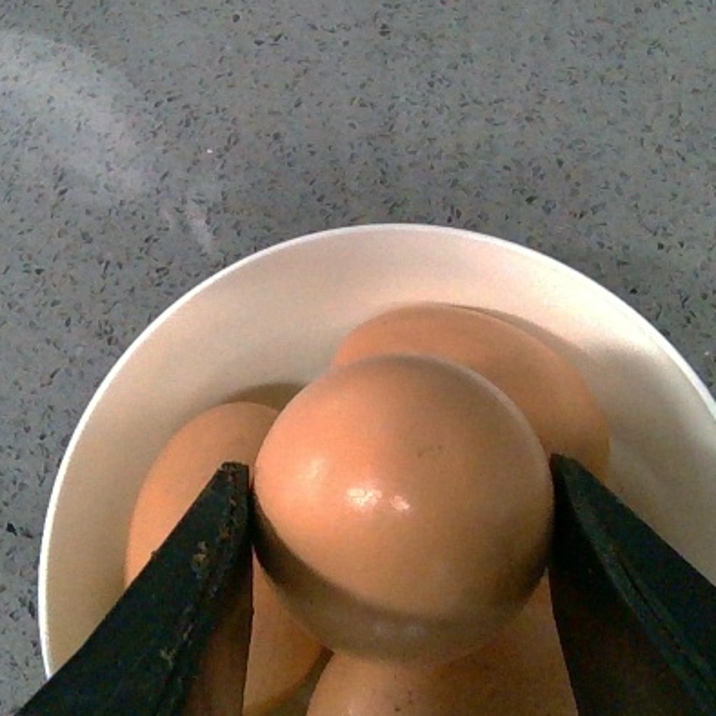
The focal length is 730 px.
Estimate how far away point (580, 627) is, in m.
0.085
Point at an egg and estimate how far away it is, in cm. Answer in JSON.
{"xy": [404, 478], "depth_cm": 8.3}
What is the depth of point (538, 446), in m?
0.093
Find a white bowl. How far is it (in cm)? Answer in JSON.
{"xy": [262, 324], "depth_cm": 14.8}
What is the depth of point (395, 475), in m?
0.083
